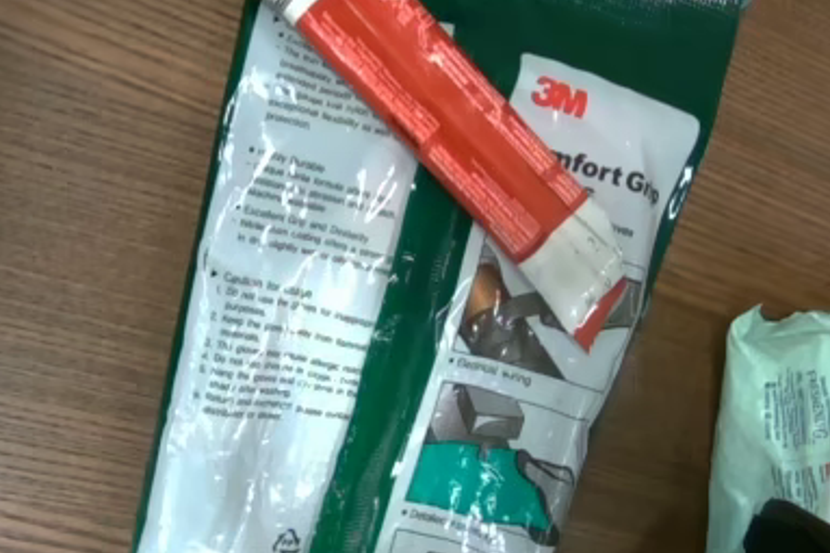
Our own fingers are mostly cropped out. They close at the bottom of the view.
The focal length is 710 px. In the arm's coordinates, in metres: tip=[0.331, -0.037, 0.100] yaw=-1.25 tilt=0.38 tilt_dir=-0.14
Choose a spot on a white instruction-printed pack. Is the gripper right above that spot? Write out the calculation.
White instruction-printed pack: pixel (386, 393)
Where the gripper would land: (314, 378)
Offset right in the picture: about 0.020 m
Offset up in the picture: about -0.006 m
Picture right, in the arm's axes = (cos(yaw), sin(yaw)) = (cos(-1.25), sin(-1.25)) = (0.315, -0.949)
Picture up, in the arm's axes = (-sin(yaw), cos(yaw)) = (0.949, 0.315)
Move = offset right * picture right + offset up * picture up = 0.020 * (0.315, -0.949) + (-0.006) * (0.949, 0.315) = (0.001, -0.021) m
New position = tip + move = (0.331, -0.037) + (0.001, -0.021) = (0.332, -0.058) m
Length of the move = sqrt(0.001^2 + (-0.021)^2) = 0.021 m
Lined up (within 0.02 m)? 0.021 >= 0.02, so no
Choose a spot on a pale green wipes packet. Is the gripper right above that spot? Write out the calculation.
Pale green wipes packet: pixel (828, 371)
Where the gripper would land: (314, 378)
Offset right in the picture: about 0.151 m
Offset up in the picture: about 0.000 m
Picture right, in the arm's axes = (cos(yaw), sin(yaw)) = (cos(-1.25), sin(-1.25)) = (0.315, -0.949)
Picture up, in the arm's axes = (-sin(yaw), cos(yaw)) = (0.949, 0.315)
Move = offset right * picture right + offset up * picture up = 0.151 * (0.315, -0.949) + 0.000 * (0.949, 0.315) = (0.048, -0.143) m
New position = tip + move = (0.331, -0.037) + (0.048, -0.143) = (0.379, -0.180) m
Length of the move = sqrt(0.048^2 + (-0.143)^2) = 0.151 m
Lined up (within 0.02 m)? 0.151 >= 0.02, so no
